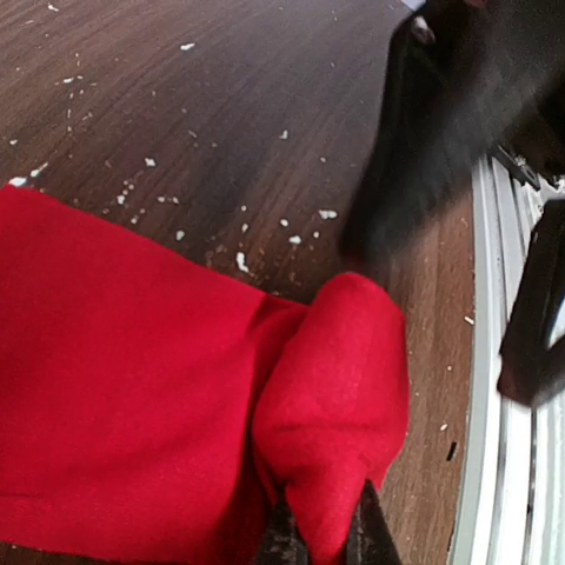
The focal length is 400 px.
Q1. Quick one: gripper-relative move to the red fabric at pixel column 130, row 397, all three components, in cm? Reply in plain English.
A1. Approximately 4.5 cm to the left, 3.1 cm up and 0.0 cm back.

